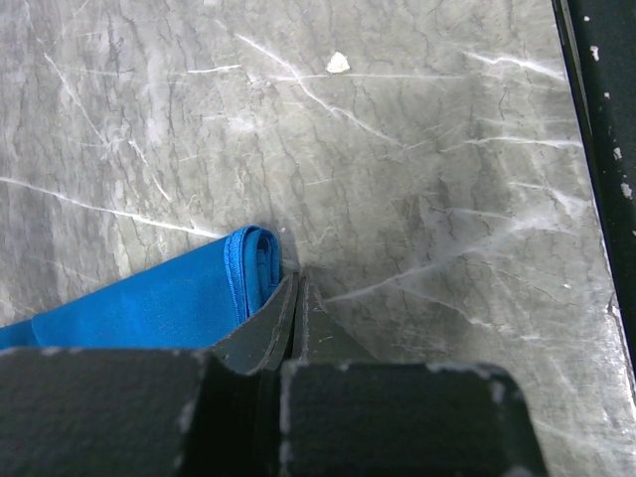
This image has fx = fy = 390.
Operator: Answer this for the image: the surface at (300, 146) closer to the camera than the surface at (30, 201)?
Robot: Yes
Operator: The case at (179, 298) is how far from the camera?
Robot: 18.0 cm or so.
Operator: I'm checking: the surface at (214, 42) further than 26 cm from the camera?
Robot: No
Operator: In this photo, does the surface at (387, 149) lie less than 10 cm from the point the shot was taken from?
Robot: No
Operator: Report the depth value at the surface at (573, 212).
Robot: It's roughly 11.6 cm from the lens.
